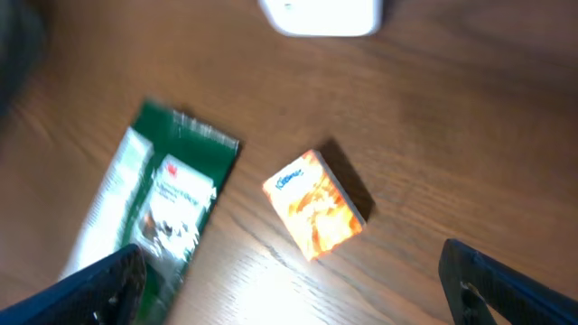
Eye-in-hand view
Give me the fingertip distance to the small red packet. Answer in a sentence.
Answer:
The small red packet sits 13.5 centimetres from the gripper's fingertips.
